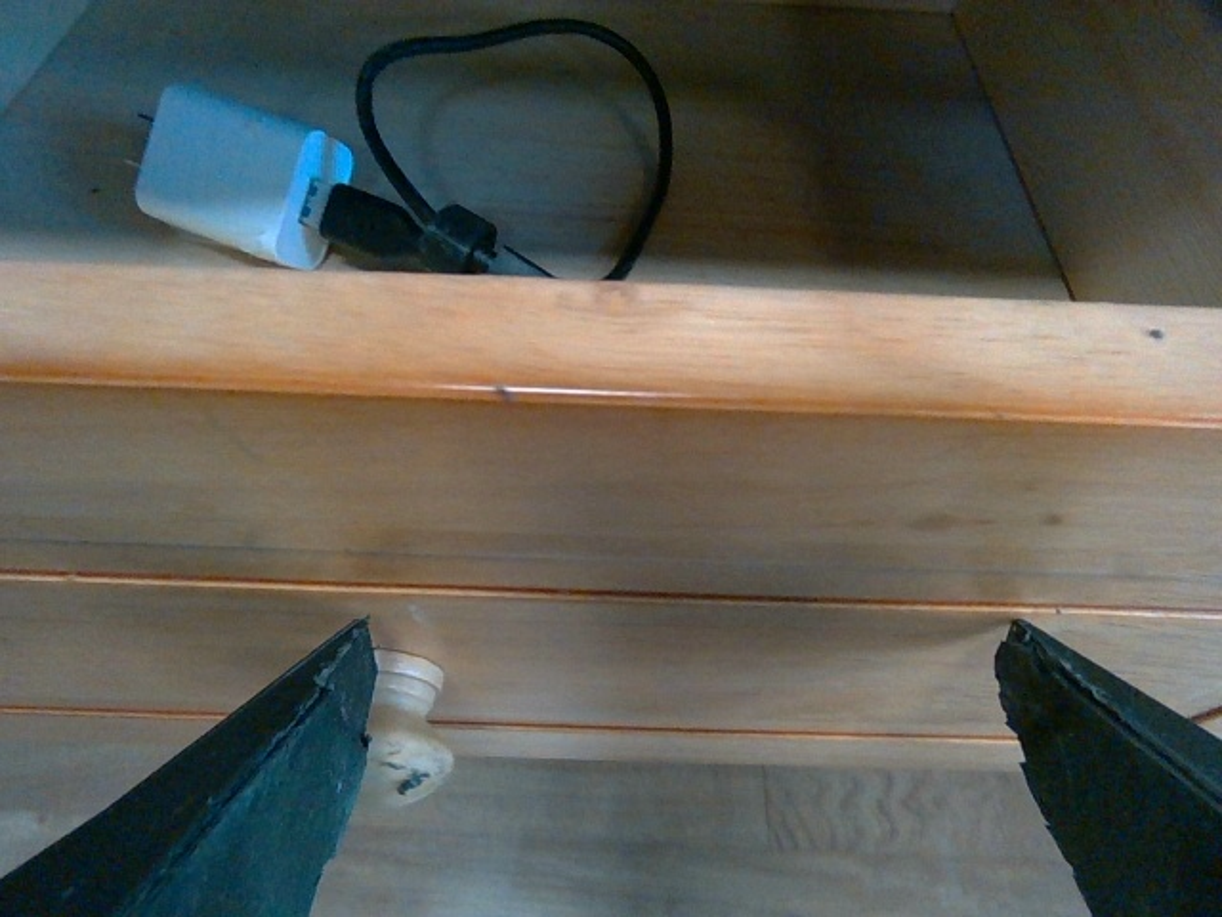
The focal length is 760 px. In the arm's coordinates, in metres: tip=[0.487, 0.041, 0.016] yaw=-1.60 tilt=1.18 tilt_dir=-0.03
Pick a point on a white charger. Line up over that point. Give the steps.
White charger: pixel (231, 170)
Spot straight below the gripper: (672, 638)
Offset right in the picture ~ -0.112 m
Offset up in the picture ~ 0.144 m
Picture right, in the arm's axes = (cos(yaw), sin(yaw)) = (cos(-1.60), sin(-1.60)) = (-0.029, -1.000)
Picture up, in the arm's axes = (-sin(yaw), cos(yaw)) = (1.000, -0.029)
Move = offset right * picture right + offset up * picture up = -0.112 * (-0.029, -1.000) + 0.144 * (1.000, -0.029) = (0.147, 0.108) m
New position = tip + move = (0.487, 0.041) + (0.147, 0.108) = (0.634, 0.149) m
Length of the move = sqrt(0.147**2 + 0.108**2) = 0.182 m
Lined up to begin with (within 0.02 m)? 0.182 >= 0.02, so no
